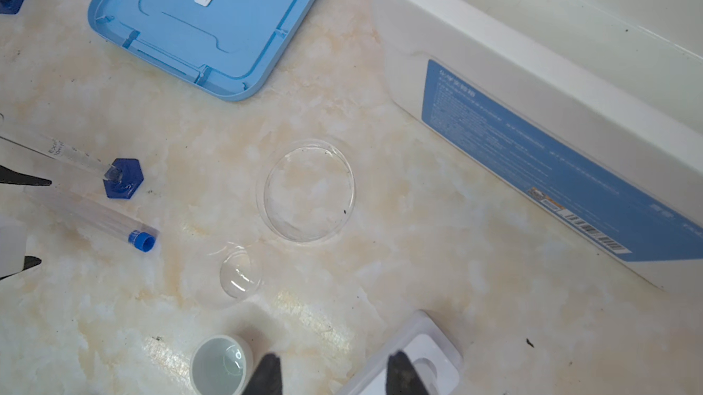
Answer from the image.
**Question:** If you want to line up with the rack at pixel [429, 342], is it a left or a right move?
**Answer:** Measured against the claw, the rack at pixel [429, 342] lies right.

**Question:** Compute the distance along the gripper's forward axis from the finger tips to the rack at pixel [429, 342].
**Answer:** Measured along the approach axis, the fingertips are short of the rack at pixel [429, 342] by 102 millimeters.

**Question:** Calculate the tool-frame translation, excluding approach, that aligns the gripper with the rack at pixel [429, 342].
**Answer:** To center the rack at pixel [429, 342] on the tool axis, the gripper moves 69 millimeters right and 116 millimeters down.

